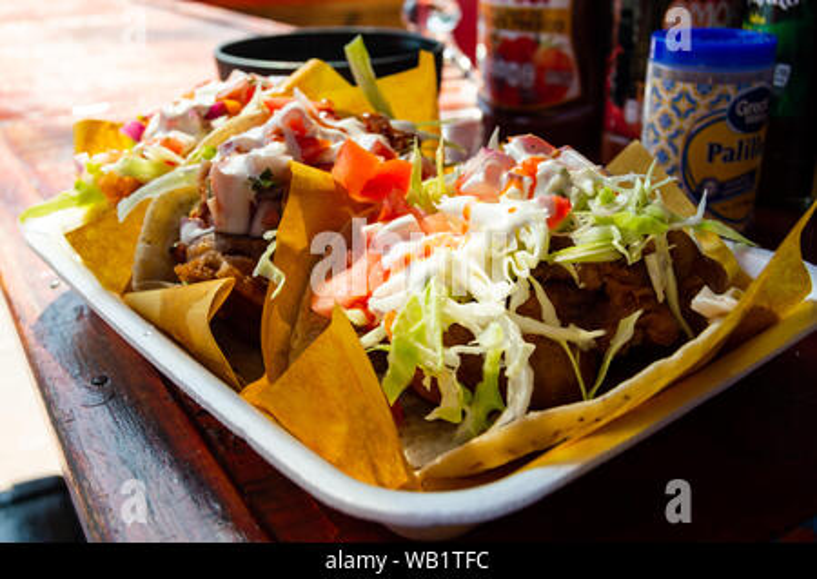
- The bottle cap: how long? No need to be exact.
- 5 cm
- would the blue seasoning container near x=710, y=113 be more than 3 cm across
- Yes
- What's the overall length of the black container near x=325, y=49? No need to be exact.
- 12 cm
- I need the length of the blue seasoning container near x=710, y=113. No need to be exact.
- 8 cm
